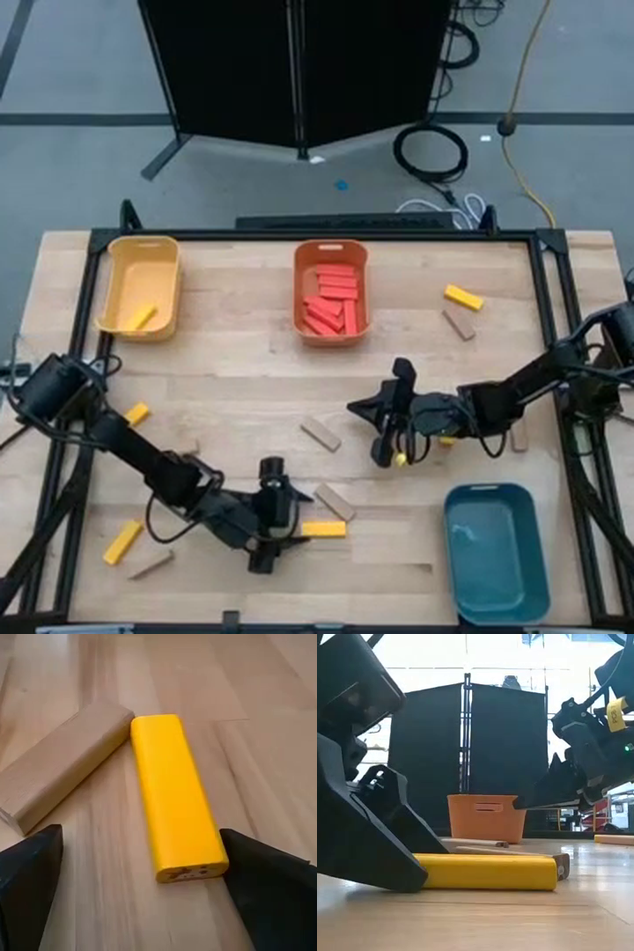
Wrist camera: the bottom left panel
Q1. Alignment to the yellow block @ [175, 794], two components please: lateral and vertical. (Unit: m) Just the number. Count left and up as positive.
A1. (-0.011, 0.020)

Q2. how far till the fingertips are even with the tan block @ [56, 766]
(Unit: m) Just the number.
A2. 0.016

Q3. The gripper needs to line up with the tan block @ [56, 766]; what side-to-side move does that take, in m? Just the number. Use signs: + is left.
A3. 0.035

